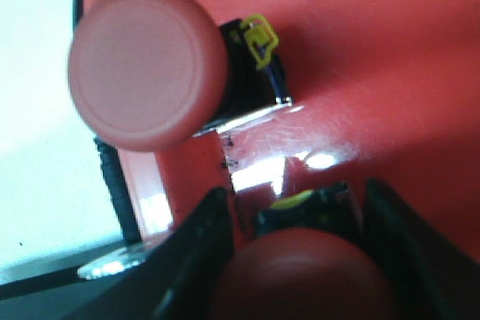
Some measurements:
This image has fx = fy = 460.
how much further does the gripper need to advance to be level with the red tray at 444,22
around 7.0 centimetres
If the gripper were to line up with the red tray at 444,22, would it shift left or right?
right
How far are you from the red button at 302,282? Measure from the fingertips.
around 2.6 centimetres
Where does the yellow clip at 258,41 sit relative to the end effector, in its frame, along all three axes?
left 1.4 centimetres; up 3.7 centimetres; forward 3.8 centimetres
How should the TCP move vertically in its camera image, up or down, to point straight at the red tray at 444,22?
up
